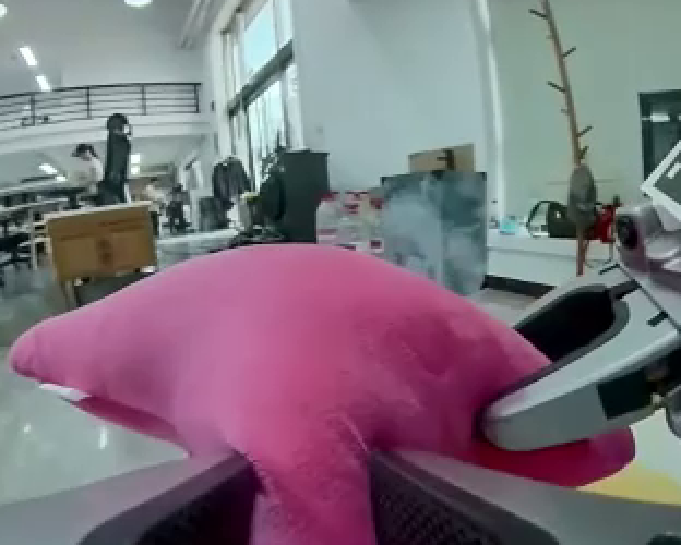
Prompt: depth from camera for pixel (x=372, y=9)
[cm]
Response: 266.0

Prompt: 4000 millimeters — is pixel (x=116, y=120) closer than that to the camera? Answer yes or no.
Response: Yes

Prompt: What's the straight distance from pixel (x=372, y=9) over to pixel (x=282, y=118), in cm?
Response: 263.9

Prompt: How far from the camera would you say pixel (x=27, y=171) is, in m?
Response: 5.618

